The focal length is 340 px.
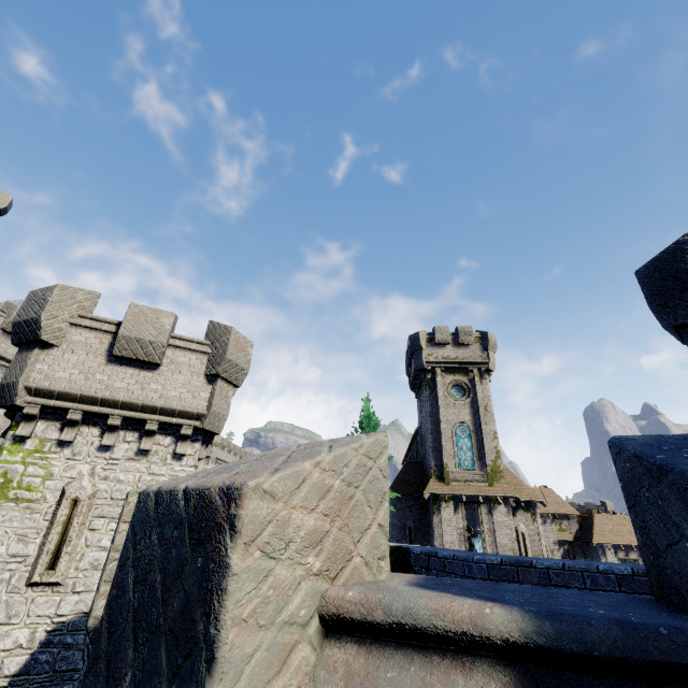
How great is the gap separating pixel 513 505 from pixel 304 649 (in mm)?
31240

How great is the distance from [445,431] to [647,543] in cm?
2859

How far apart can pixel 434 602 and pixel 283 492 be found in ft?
2.99

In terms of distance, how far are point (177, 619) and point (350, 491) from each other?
1078 millimetres

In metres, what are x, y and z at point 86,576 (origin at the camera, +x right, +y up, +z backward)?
(-6.63, -5.99, -8.86)

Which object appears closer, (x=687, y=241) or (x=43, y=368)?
(x=687, y=241)

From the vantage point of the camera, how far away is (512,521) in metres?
26.0

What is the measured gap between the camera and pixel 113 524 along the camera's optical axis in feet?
31.2

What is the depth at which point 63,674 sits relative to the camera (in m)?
8.04

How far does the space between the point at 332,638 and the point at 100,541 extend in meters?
10.6

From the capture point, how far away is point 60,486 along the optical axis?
9352 mm

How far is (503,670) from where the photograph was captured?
1506 millimetres

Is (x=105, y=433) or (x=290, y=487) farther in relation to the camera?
(x=105, y=433)

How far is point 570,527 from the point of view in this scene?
43.1 metres

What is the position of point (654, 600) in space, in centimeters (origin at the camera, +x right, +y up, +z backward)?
(177, -146, -196)

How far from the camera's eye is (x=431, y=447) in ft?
95.6

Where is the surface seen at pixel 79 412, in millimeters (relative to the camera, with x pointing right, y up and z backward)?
(-7601, -1958, -9867)

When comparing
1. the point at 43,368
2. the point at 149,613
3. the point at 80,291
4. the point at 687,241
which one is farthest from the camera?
the point at 80,291

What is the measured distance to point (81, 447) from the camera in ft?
32.4

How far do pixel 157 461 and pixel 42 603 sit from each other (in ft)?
12.5

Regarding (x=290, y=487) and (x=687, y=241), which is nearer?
(x=290, y=487)

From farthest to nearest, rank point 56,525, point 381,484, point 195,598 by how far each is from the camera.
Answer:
point 56,525
point 381,484
point 195,598

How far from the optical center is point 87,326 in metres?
10.7
